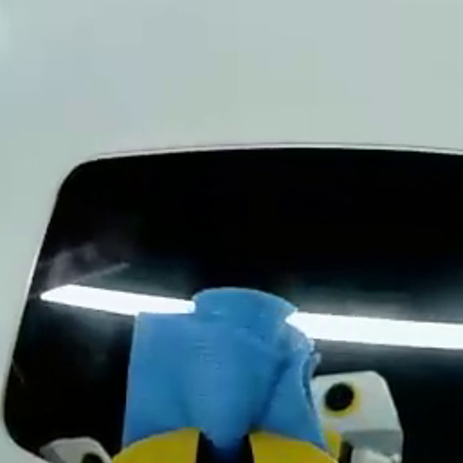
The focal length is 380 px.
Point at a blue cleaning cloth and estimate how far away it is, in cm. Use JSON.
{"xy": [222, 370], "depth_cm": 10.7}
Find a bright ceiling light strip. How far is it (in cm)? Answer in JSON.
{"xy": [325, 326], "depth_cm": 13.3}
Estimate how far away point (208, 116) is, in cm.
19.5
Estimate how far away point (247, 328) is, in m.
0.112
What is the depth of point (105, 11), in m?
0.289
